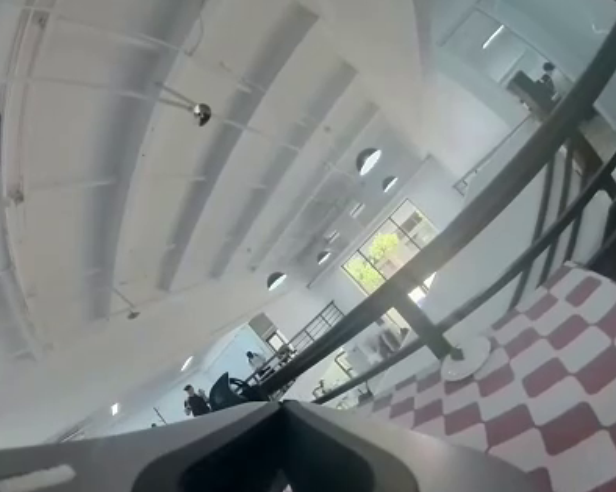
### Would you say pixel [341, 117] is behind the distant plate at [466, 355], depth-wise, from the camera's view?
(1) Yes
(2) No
1

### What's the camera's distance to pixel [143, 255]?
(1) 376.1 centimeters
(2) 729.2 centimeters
1

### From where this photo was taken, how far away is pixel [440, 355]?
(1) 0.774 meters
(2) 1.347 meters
1

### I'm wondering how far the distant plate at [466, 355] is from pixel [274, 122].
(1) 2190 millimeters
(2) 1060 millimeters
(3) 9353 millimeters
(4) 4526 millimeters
4

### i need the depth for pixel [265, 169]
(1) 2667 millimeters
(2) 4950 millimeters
2

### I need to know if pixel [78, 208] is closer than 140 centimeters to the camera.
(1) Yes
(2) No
2

